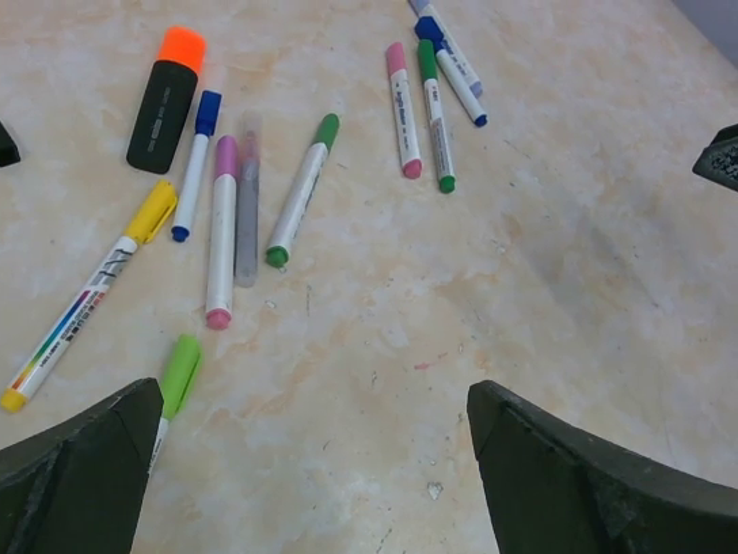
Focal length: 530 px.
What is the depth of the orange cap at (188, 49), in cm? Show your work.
Physical size ≈ 2.6 cm
Opposite edges: (163, 40), (205, 56)
Size in pixels = √((205 - 163)² + (56 - 40)²) = 45 px
Distance from the camera = focal length × physical size / size in pixels = 530 × 2.6 / 45 = 30.6 cm
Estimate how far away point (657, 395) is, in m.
0.342
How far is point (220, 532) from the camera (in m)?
0.235
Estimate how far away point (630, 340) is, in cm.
35.5
